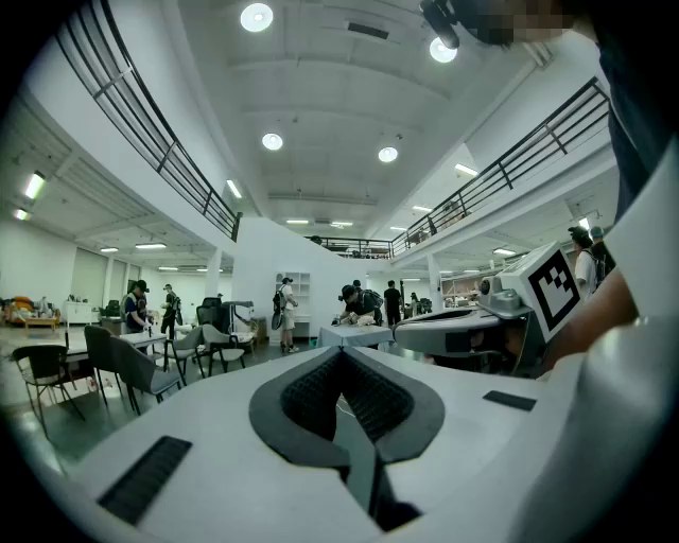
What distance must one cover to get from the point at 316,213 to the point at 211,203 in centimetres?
608.5

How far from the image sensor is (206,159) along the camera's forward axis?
9.591 ft

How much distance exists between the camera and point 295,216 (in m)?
9.178

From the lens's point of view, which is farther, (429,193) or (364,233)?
(364,233)

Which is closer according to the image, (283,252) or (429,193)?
(283,252)

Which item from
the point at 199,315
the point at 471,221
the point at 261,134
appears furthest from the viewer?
the point at 261,134

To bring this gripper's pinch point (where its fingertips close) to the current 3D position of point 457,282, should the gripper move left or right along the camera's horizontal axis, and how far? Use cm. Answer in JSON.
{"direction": "right", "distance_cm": 370.0}

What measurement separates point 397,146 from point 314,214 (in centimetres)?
572.3

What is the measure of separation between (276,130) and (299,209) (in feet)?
15.134

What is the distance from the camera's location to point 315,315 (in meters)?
4.466

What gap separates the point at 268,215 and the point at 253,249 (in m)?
4.280

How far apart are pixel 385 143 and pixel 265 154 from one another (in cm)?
425.8

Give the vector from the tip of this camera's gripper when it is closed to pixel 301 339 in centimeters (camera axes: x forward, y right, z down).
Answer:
(424.3, -106.5, 204.6)

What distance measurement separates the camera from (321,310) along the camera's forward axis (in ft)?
14.952

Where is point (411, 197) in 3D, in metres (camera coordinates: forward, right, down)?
(6.515, 3.217, -3.086)

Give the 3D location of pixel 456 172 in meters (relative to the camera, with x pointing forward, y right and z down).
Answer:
(4.913, 4.577, -3.683)

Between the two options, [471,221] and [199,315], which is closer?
[199,315]

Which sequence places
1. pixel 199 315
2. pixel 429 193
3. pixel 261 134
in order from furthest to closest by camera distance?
pixel 429 193
pixel 261 134
pixel 199 315

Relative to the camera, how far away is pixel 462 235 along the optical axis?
3.644 metres

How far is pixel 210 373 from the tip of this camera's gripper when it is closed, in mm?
2414

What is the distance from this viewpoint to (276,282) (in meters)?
4.473

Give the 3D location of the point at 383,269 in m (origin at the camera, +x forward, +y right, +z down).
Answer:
(6.919, 1.962, 0.123)

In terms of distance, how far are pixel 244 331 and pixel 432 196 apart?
340.21 inches

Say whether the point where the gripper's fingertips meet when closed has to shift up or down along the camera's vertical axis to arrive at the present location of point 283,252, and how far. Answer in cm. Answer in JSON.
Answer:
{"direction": "up", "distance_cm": 48.2}

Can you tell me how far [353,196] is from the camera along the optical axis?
7.720 metres

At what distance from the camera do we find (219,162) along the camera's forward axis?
3512 mm

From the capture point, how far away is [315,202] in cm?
792.6
